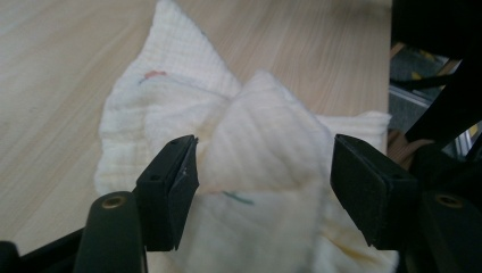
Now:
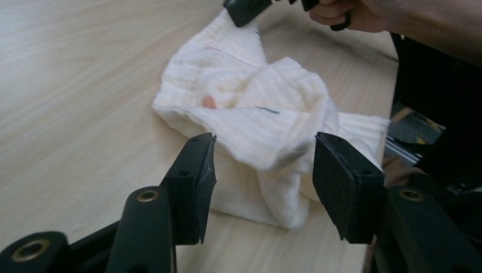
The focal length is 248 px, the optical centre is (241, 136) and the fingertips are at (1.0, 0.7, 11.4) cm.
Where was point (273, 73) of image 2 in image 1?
[247, 103]
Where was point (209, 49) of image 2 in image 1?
[151, 77]
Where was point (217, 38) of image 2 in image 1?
[157, 57]
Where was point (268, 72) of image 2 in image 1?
[241, 101]
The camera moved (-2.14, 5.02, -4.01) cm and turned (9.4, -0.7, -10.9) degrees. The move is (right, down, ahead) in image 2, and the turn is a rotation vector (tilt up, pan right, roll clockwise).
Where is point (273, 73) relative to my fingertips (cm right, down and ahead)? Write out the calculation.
Same point in image 1: (247, 103)
Lens distortion: small
With the camera's turn undone = (247, 103) rotated by (-9.4, 0.7, 10.9) degrees = (252, 146)
Parallax in y = 146 - 73 = 73 px
Pixels from centre = 146 - 136 = 10 px
Depth = (focal length * move down - pixels from centre * move ahead) / parallax = (248 * 5.02 - 10 * (-4.01)) / 73 = (1244.96 - (-40.1)) / 73 = 1285.06 / 73 = 17.6 cm
Right of the camera = (x - centre x) * depth / focal length = (273 - 241) * 17.6 / 248 = 2.3 cm
Down from the camera = (y - centre y) * depth / focal length = (73 - 136) * 17.6 / 248 = -4.5 cm
From the fingertips = (right, down, depth) - fingertips = (2.3, -4.5, 17.6) - (1.0, 0.7, 11.4) = (1.3, -5.2, 6.2) cm
Between the fingers? no
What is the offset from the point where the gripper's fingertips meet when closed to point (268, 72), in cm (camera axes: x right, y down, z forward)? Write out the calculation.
Same point in image 1: (241, 101)
Lens distortion: small
With the camera's turn undone = (241, 101) rotated by (-9.4, 0.7, 10.9) degrees = (247, 143)
Parallax in y = 143 - 72 = 71 px
Pixels from centre = 143 - 136 = 7 px
Depth = (focal length * move down - pixels from centre * move ahead) / parallax = (248 * 5.02 - 7 * (-4.01)) / 71 = (1244.96 - (-28.07)) / 71 = 1273.03 / 71 = 17.9 cm
Right of the camera = (x - centre x) * depth / focal length = (268 - 241) * 17.9 / 248 = 1.9 cm
Down from the camera = (y - centre y) * depth / focal length = (72 - 136) * 17.9 / 248 = -4.6 cm
From the fingertips = (right, down, depth) - fingertips = (1.9, -4.6, 17.9) - (1.0, 0.7, 11.4) = (0.9, -5.3, 6.5) cm
Between the fingers? no
